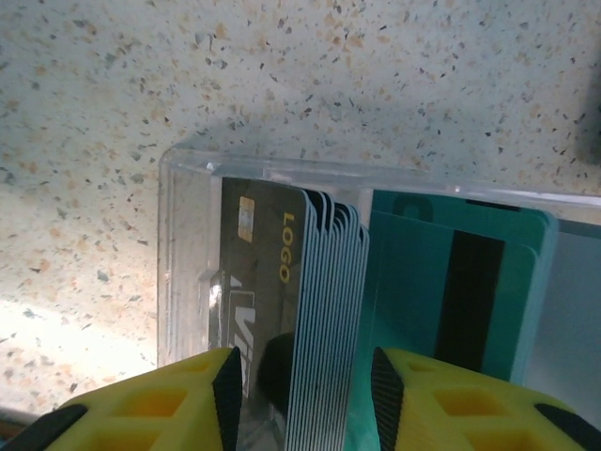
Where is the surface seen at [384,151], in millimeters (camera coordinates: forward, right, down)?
(133, 30, -28)

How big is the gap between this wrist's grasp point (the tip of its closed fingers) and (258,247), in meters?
0.033

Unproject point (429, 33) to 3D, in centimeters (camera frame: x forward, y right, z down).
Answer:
(12.8, 4.5, -6.9)

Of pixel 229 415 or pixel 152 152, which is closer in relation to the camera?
pixel 229 415

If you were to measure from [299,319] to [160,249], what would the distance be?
62 mm

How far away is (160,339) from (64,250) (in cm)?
4.4

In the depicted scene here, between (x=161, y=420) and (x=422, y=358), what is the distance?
5.4cm

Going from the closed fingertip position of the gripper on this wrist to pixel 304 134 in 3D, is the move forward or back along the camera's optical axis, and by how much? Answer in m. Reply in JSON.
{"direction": "forward", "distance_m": 0.033}

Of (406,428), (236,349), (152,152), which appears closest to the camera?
(406,428)

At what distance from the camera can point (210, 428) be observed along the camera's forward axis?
0.222 feet

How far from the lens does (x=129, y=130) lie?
0.377 feet

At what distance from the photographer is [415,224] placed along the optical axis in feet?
0.334

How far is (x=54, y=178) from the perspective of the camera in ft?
0.372

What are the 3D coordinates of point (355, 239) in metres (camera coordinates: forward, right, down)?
(0.084, 0.012, 0.002)

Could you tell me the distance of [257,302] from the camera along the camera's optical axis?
0.331 feet

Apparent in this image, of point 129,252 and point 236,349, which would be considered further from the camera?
point 129,252

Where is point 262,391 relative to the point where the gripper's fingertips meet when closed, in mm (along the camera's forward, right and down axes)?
(5, -12, 9)

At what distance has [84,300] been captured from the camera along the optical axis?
123 mm

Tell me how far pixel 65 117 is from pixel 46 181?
0.021 m

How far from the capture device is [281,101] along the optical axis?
0.402 ft

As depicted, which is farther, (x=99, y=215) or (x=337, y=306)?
(x=99, y=215)

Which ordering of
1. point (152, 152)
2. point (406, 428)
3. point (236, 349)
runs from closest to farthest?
point (406, 428) → point (236, 349) → point (152, 152)

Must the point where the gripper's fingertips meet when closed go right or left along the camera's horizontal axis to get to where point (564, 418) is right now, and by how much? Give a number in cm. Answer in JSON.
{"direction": "right", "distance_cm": 4.1}

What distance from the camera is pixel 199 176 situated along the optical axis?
122 mm

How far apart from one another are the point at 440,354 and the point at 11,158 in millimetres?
136

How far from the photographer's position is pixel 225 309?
115mm
